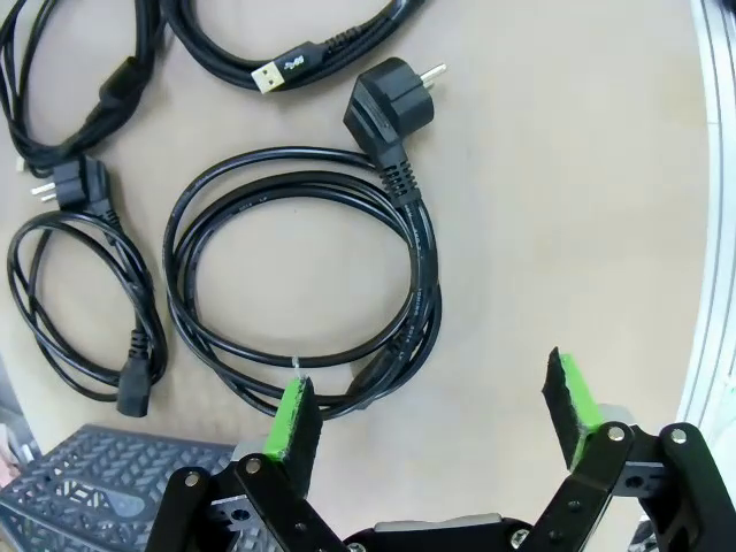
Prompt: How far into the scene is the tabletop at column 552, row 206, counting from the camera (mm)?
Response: 210 mm

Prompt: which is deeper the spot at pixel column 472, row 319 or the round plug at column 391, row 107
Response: The spot at pixel column 472, row 319

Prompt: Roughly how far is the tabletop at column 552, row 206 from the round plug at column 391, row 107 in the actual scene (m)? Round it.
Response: 0.10 m

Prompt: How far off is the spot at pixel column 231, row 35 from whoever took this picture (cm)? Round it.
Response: 20 cm

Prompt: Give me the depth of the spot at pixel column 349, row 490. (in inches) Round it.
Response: 11 in

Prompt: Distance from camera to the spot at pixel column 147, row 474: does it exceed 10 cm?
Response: Yes

